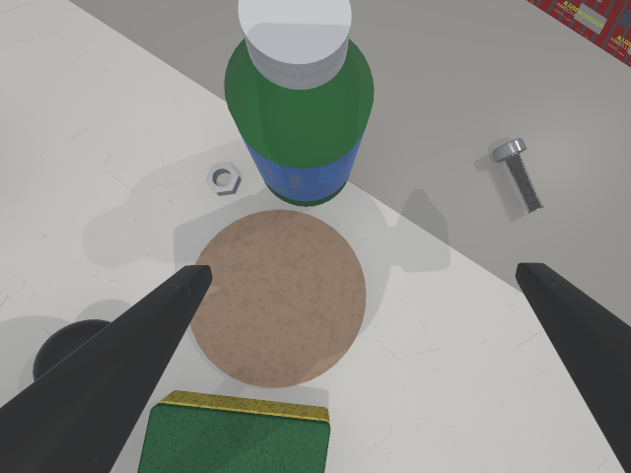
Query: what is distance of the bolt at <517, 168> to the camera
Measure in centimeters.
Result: 20.9cm.
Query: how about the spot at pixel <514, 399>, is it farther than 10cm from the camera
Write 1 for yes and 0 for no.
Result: 1
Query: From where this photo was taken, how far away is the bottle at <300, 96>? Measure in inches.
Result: 4.5in.
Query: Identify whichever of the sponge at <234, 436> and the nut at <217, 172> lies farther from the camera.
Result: The nut.
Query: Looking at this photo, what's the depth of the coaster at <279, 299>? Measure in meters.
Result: 0.208m.
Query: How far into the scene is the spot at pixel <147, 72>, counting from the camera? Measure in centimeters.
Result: 22.9cm.
